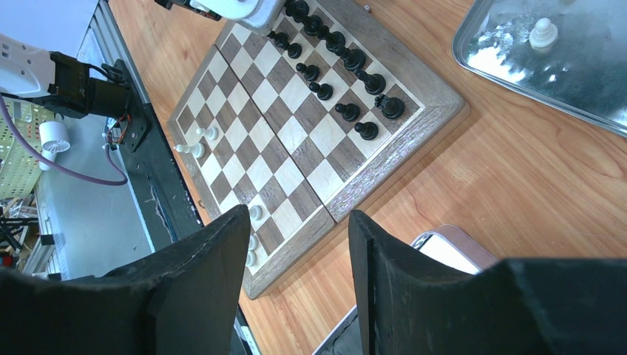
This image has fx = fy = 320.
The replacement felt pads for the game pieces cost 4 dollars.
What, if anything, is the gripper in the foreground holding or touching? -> Nothing
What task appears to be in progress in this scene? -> Setting up a chessboard
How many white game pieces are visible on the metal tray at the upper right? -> There is one white piece on the metal tray.
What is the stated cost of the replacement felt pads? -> 4 dollars
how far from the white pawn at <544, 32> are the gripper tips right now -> Around 20.5 cm to the white pawn at <544, 32>.
